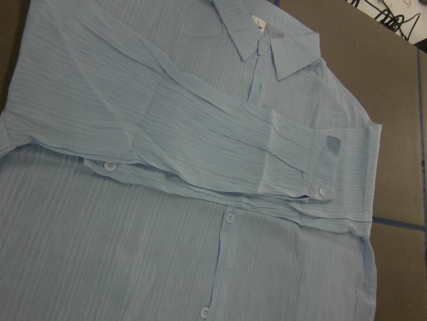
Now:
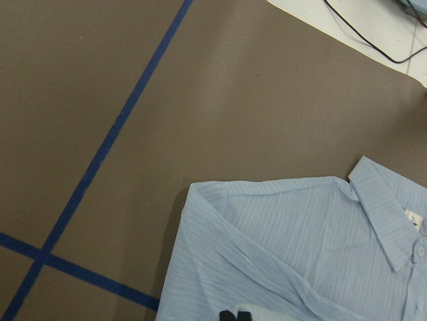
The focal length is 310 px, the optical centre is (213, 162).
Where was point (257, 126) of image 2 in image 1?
out of view
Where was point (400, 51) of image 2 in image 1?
out of view
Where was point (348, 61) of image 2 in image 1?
out of view
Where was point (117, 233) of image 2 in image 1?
out of view
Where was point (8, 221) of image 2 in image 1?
out of view
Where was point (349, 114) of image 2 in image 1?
out of view
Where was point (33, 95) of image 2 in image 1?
out of view
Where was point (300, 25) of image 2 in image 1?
out of view
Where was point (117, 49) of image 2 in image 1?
out of view
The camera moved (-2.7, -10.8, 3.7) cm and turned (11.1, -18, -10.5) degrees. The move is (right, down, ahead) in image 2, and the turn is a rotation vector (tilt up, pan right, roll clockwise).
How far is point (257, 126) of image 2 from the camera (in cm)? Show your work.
Match in image 1: out of view, so can't triangulate
Estimated depth ≈ 37.5 cm
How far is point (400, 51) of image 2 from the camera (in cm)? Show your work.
Match in image 1: out of view, so can't triangulate
Estimated depth ≈ 62.0 cm
